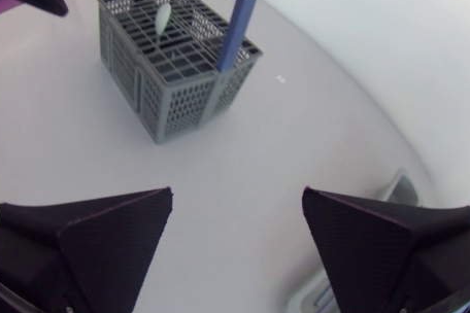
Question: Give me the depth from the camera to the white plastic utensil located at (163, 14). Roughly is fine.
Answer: About 22 cm.

